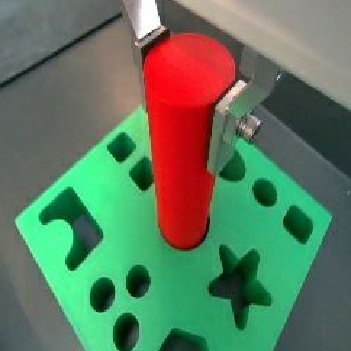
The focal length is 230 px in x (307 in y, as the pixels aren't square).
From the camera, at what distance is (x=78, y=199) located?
9.30 inches

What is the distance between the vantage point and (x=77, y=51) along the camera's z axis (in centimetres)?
41.7

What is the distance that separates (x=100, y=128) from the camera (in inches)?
13.43

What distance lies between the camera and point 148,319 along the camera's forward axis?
0.187 m

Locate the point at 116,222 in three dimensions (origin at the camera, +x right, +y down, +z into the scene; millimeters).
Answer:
(-58, 35, 222)

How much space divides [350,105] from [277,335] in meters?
0.172

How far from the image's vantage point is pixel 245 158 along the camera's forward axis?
0.262 meters

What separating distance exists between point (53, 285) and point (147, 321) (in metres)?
0.086

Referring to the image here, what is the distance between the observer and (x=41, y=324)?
0.227 metres

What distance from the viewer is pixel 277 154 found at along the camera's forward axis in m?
0.329

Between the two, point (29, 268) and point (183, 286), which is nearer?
point (183, 286)

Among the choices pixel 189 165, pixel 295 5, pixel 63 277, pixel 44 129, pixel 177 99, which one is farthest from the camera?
pixel 44 129

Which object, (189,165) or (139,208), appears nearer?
(189,165)

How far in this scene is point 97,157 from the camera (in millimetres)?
253

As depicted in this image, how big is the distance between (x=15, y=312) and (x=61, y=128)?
0.193m

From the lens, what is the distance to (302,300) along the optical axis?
0.807 feet

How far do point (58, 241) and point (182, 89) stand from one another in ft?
0.553

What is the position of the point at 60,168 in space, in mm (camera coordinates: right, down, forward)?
(-158, -7, 307)

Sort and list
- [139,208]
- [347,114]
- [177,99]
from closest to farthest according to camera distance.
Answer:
1. [177,99]
2. [139,208]
3. [347,114]

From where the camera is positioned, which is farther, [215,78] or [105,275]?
[105,275]

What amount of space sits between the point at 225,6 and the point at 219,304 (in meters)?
0.174

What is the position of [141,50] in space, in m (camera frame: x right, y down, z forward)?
(-0.019, -0.053, 0.128)

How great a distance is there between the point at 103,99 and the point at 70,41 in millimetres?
137
